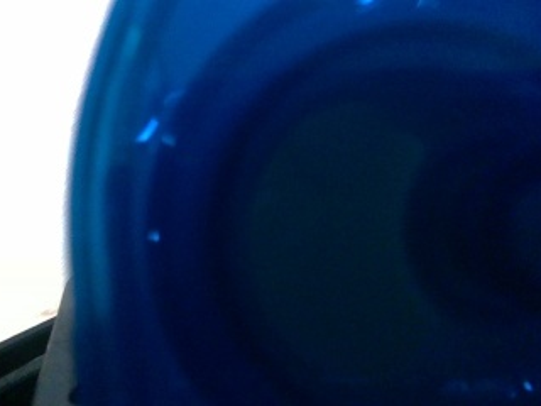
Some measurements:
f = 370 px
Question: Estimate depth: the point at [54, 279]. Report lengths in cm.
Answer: 17.7 cm

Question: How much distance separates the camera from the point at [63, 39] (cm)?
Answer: 18.3 cm

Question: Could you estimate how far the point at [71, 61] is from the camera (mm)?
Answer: 182 mm

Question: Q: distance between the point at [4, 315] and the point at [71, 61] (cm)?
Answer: 13.2 cm

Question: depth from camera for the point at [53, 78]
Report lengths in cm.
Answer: 18.2 cm

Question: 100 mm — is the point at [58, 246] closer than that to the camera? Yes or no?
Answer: no

